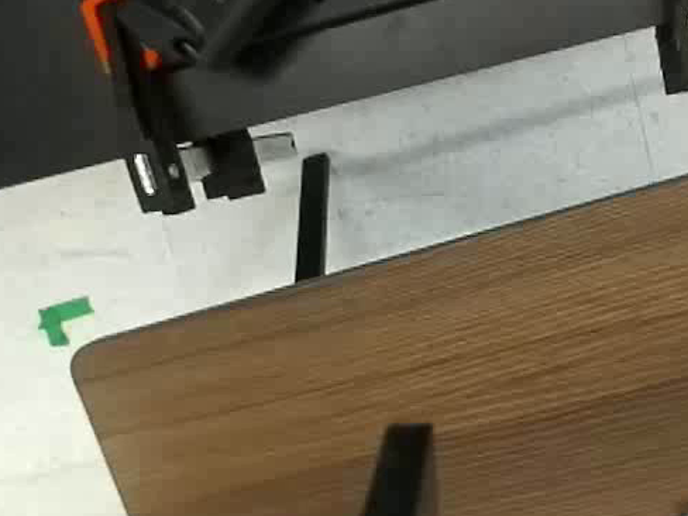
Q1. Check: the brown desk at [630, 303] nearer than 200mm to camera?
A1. nope

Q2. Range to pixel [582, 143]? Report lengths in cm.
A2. 124.3cm

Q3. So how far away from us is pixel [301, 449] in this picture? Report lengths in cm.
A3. 63.1cm

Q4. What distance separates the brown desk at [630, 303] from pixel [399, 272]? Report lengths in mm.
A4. 133mm

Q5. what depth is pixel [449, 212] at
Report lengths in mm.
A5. 1299mm

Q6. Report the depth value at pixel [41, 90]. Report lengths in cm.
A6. 64.6cm

